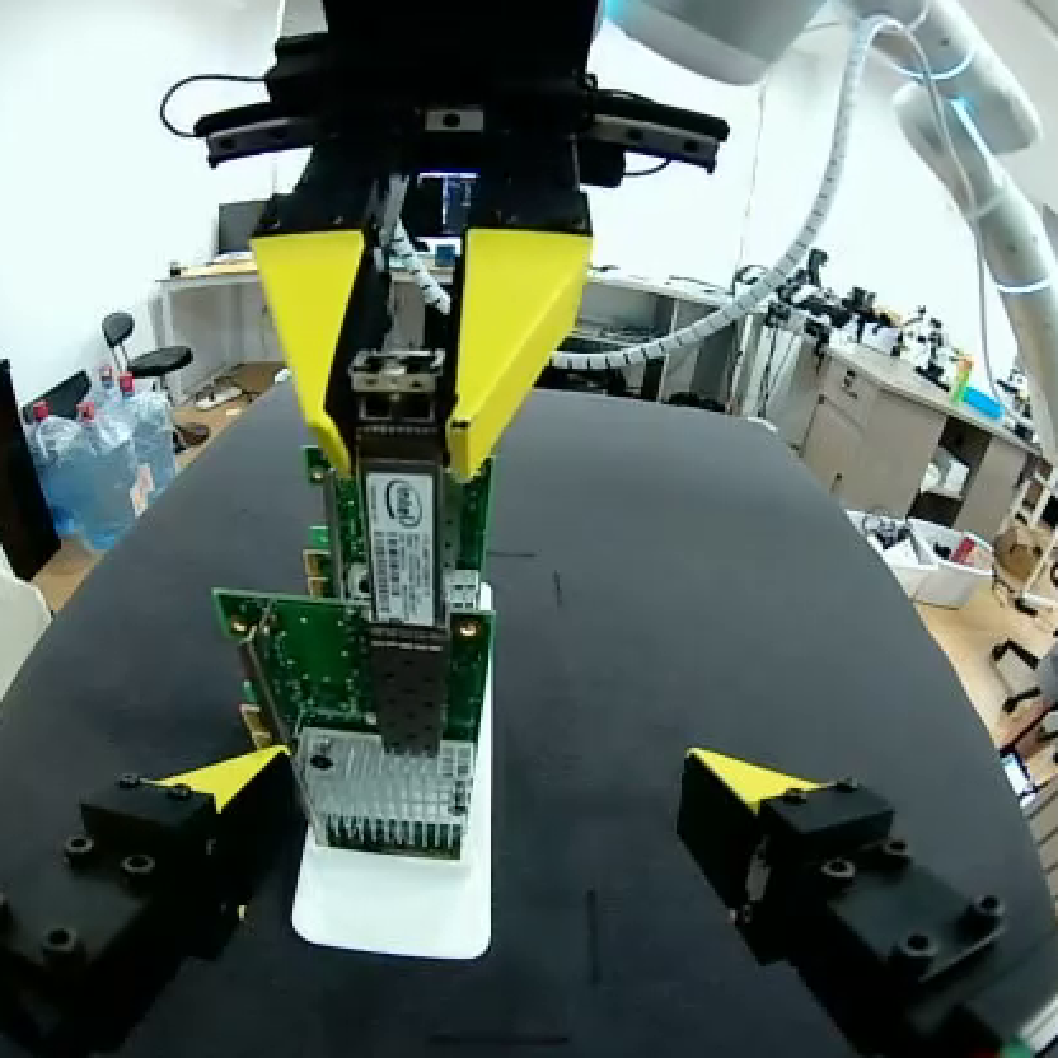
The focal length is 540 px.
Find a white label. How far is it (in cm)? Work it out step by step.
Location: (400, 512)
Edge pixels: (370, 549), (433, 549)
Size in the image = 433 - 370 = 63 px
Physical size: about 1.2 cm
Distance from the camera = focal length * physical size / size in the image = 540 * 1.2 / 63 = 10.3 cm
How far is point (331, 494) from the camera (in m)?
0.180
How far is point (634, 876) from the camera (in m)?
0.204
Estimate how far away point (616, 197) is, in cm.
229.3
